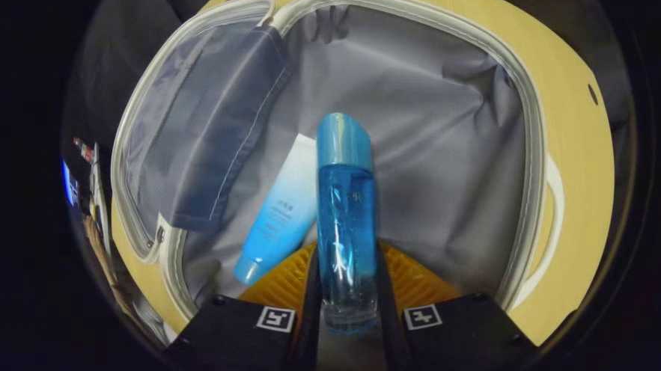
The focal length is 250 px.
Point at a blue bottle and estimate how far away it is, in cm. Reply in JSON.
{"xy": [341, 295], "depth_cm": 11.0}
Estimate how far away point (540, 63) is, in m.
0.227
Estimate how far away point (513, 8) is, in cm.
26.0
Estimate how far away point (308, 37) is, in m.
0.209
